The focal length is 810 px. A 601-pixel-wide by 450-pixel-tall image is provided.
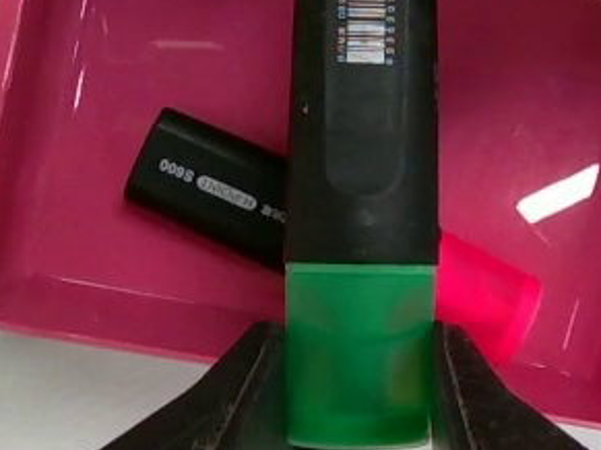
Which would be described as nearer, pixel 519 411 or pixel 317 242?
pixel 519 411

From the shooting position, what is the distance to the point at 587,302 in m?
0.218

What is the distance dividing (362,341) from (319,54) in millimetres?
49

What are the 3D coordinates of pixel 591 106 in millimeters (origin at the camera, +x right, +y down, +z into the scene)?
(79, -32, 213)

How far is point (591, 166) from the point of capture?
0.214 meters

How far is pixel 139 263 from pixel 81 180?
0.92 inches

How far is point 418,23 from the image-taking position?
0.455ft

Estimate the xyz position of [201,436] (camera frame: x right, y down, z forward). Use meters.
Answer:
(-0.011, 0.024, 0.092)

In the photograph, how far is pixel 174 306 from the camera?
199 millimetres

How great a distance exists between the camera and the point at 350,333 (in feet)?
0.439

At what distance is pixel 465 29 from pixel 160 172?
0.279 ft

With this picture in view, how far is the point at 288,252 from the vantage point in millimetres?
138

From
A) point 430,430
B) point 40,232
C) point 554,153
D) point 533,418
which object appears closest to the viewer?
point 533,418

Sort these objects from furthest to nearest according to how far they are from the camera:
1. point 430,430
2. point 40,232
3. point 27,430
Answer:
point 27,430 > point 40,232 > point 430,430

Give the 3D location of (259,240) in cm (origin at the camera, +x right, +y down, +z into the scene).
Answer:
(-0.9, 0.4, 19.0)

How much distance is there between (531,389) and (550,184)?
0.055m

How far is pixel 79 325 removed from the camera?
7.29 inches

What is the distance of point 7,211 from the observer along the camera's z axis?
0.181m

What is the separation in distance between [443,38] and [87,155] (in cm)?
9.2

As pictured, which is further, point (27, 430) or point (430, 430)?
point (27, 430)

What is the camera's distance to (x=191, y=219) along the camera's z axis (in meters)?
0.191

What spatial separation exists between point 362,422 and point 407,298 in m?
0.022
